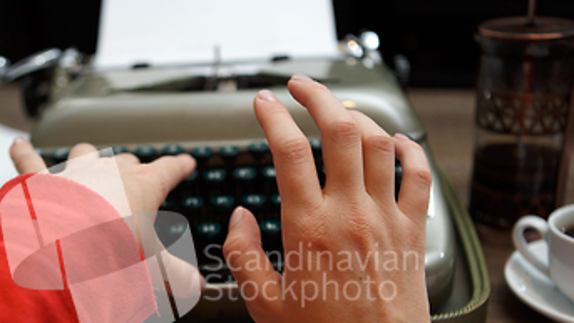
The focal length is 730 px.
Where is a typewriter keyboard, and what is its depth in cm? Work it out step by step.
Location: (221, 196)
Edge pixels: (47, 163), (399, 183)
Span in pixels = √((399 − 47)² + (183 − 163)²) = 353 px
True span ≈ 22.8 cm
Distance from the camera = focal length × true span ÷ span in pixels = 730 × 22.8 ÷ 353 = 47.2 cm
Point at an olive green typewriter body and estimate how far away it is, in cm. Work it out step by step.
Location: (226, 173)
Edge pixels: (46, 109), (484, 310)
Span in pixels = √((484 − 46)² + (310 − 109)²) = 482 px
True span ≈ 32.2 cm
Distance from the camera = focal length × true span ÷ span in pixels = 730 × 32.2 ÷ 482 = 48.8 cm
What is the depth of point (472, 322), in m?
0.42
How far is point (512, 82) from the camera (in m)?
0.50
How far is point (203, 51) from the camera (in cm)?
61.1
